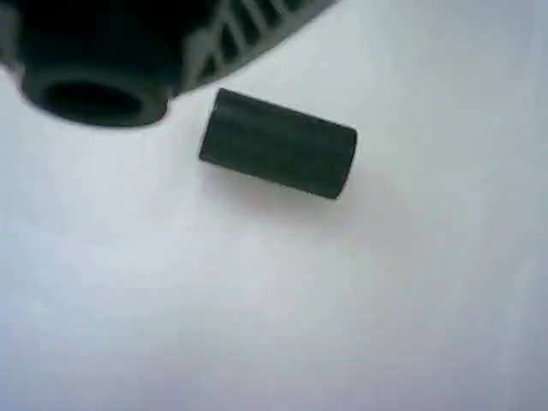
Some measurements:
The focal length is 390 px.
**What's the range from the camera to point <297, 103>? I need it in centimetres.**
21.0 centimeters

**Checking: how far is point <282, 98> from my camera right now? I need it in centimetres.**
20.9 centimeters

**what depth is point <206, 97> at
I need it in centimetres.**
20.8 centimeters

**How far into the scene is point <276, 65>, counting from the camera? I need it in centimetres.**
20.6 centimeters

